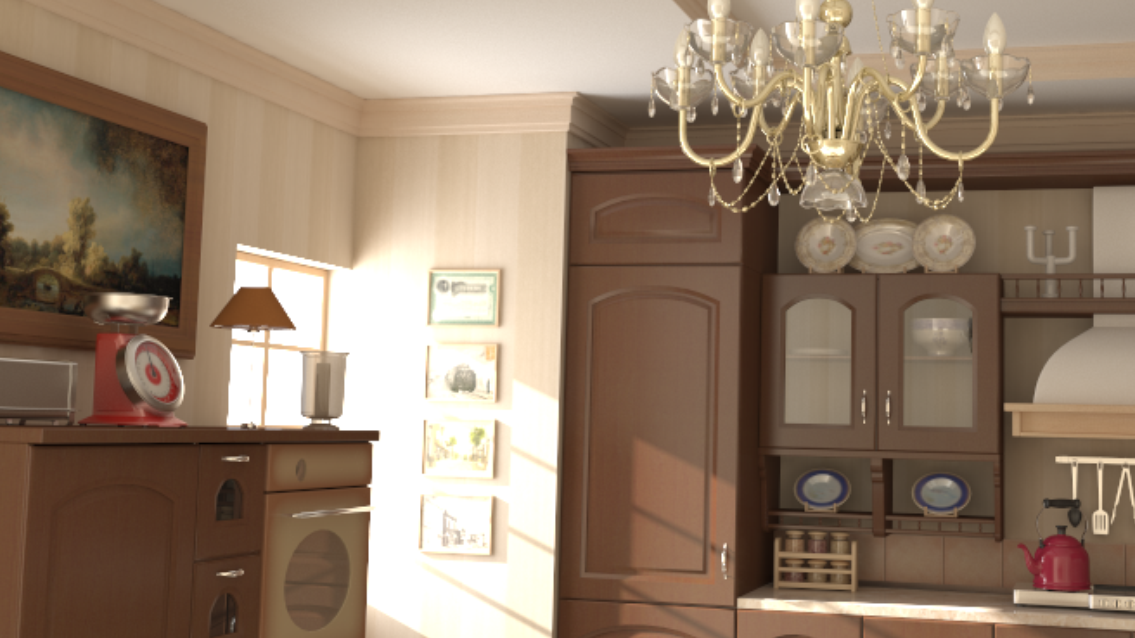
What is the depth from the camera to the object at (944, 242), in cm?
528.0
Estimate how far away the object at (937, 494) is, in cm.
525.0
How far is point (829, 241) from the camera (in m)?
5.36
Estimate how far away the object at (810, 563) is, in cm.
530.2
